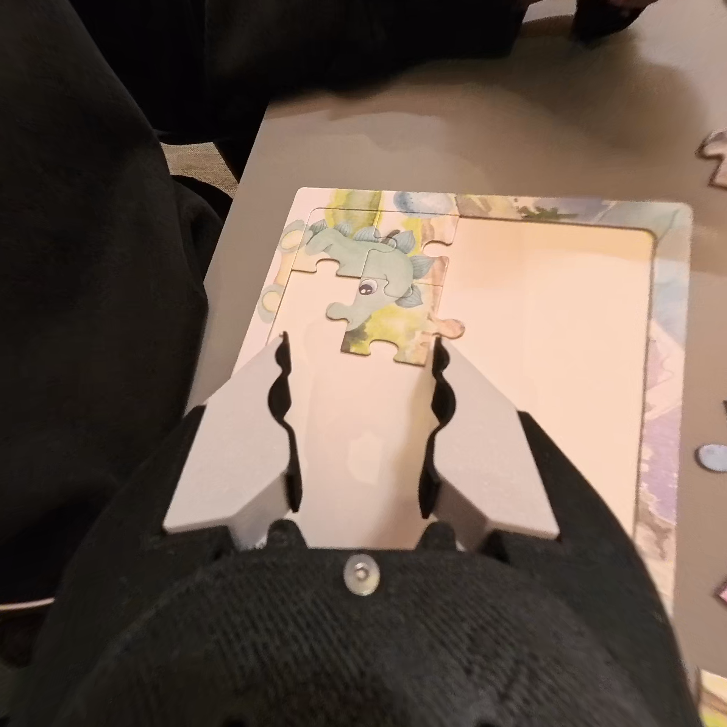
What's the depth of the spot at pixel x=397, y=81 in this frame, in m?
Close to 0.213m.

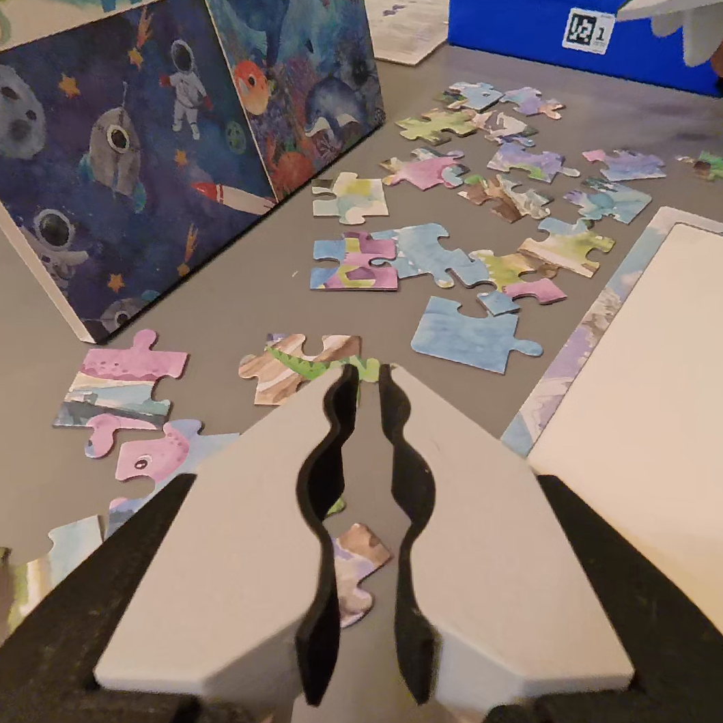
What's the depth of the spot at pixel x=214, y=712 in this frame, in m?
Close to 0.057m.

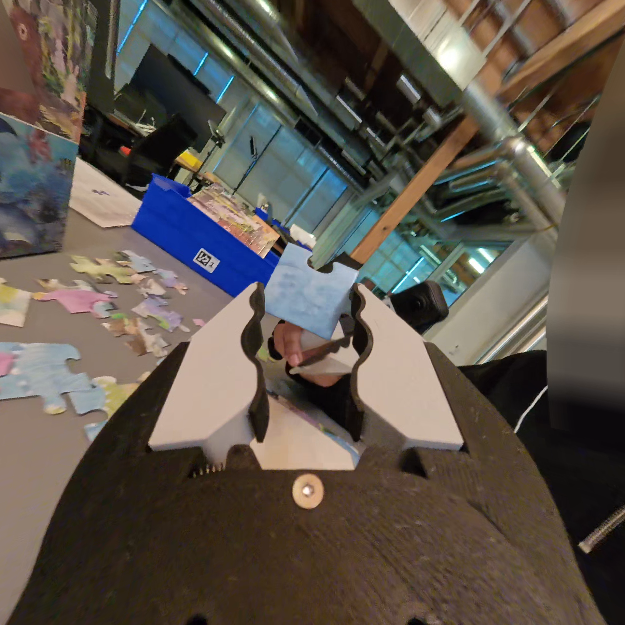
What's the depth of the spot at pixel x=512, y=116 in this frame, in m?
Close to 2.643m.

